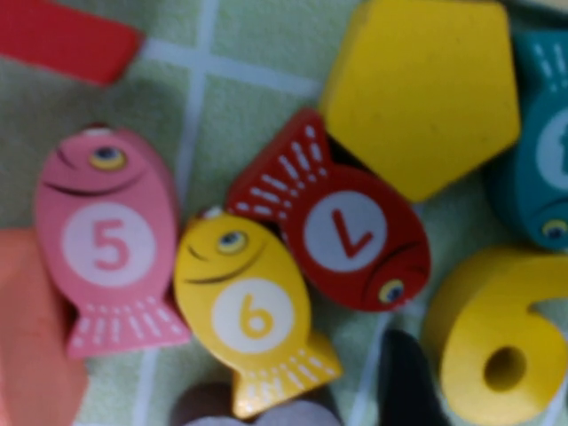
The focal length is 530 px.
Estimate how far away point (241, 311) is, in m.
0.101
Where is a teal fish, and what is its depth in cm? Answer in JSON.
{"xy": [541, 151], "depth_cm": 10.2}
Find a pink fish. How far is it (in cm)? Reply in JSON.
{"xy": [106, 240], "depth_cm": 9.3}
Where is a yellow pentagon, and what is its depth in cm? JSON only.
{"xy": [426, 88], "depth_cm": 9.6}
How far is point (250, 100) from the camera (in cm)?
10.2
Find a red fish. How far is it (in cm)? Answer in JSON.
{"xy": [342, 227], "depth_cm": 10.0}
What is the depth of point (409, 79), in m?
0.095
